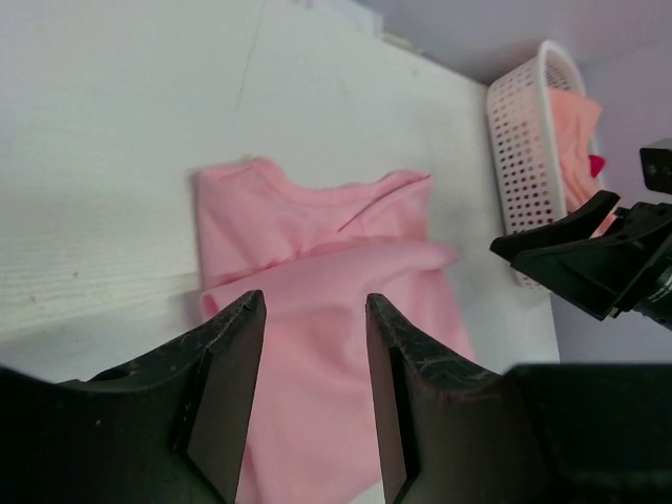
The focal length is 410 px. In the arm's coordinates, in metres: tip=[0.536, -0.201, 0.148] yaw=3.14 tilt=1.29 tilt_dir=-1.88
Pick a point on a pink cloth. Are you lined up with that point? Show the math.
Pink cloth: pixel (318, 249)
Going straight down, the gripper lands at: (169, 325)
Offset right in the picture ≈ 0.099 m
Offset up in the picture ≈ 0.062 m
Picture right, in the arm's axes = (cos(yaw), sin(yaw)) = (cos(3.14), sin(3.14)) = (-1.000, 0.002)
Picture up, in the arm's axes = (-sin(yaw), cos(yaw)) = (-0.002, -1.000)
Move = offset right * picture right + offset up * picture up = 0.099 * (-1.000, 0.002) + 0.062 * (-0.002, -1.000) = (-0.099, -0.062) m
Target = tip + move = (0.536, -0.201) + (-0.099, -0.062) = (0.437, -0.263) m
Length of the move = sqrt((-0.099)^2 + (-0.062)^2) = 0.117 m
Lined up (within 0.02 m)? 0.117 >= 0.02, so no
